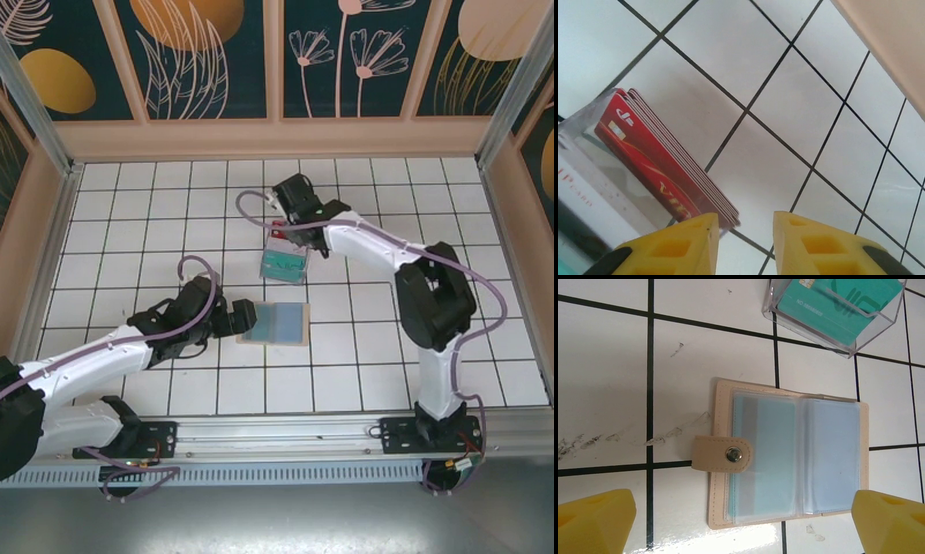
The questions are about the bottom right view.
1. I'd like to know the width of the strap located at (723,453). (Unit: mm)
It's about 22 millimeters across.
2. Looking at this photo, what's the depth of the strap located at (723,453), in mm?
The depth is 137 millimeters.
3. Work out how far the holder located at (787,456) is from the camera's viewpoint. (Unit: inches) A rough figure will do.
I'd estimate 7 inches.
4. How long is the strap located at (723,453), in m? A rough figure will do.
That's around 0.04 meters.
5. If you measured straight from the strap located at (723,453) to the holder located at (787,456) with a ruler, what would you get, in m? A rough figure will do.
Just about 0.06 meters.
